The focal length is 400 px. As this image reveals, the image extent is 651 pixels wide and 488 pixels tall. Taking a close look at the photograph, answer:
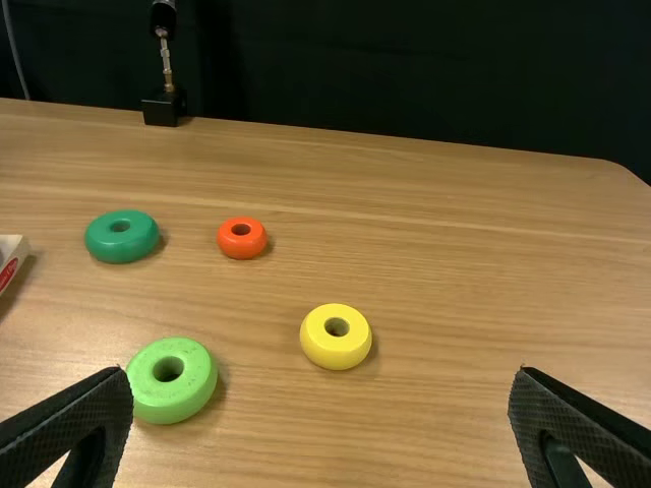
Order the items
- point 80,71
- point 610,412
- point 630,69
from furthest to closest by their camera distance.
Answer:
point 80,71
point 630,69
point 610,412

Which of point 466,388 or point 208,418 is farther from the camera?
point 466,388

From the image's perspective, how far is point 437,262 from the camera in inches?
14.39

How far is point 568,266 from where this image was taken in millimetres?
379

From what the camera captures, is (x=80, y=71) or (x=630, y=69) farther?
(x=80, y=71)

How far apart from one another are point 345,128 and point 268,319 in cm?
48.7

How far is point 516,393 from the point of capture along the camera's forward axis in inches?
3.61

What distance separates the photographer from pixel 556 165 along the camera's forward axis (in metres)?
0.574

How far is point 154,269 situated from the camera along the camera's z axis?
0.325 meters

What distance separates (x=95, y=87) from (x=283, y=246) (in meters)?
0.547

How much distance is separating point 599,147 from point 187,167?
0.677 metres

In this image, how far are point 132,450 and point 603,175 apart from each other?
25.68 inches

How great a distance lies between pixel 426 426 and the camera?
0.239 metres

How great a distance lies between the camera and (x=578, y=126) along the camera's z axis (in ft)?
2.157

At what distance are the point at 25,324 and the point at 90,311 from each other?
40 mm

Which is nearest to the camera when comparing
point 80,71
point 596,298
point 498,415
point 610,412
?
point 610,412

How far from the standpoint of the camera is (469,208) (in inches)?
17.64

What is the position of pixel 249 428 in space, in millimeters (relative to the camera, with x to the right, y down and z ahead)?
(-40, 106, 228)

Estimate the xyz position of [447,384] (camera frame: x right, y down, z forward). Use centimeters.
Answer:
(8.6, 9.3, 26.3)

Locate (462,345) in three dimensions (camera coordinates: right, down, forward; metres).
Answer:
(0.106, 0.073, 0.291)

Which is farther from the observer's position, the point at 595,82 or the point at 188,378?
the point at 595,82

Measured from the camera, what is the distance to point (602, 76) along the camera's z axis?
0.611 meters

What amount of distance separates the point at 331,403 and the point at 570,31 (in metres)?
0.652
